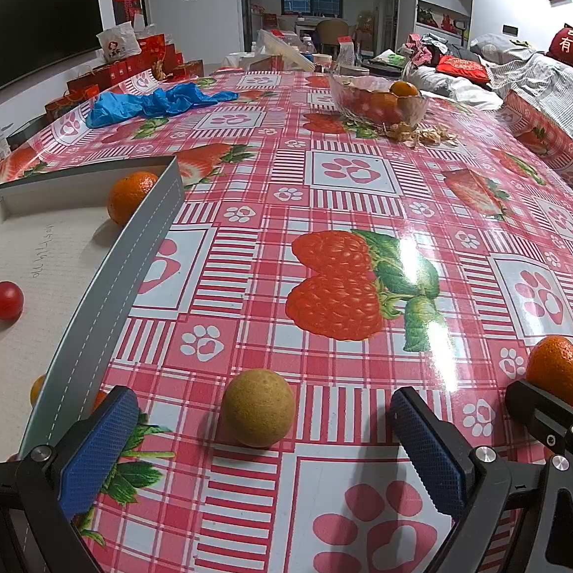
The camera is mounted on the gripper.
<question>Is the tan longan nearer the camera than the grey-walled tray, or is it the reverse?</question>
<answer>tan longan</answer>
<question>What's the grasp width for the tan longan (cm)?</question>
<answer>2.5</answer>
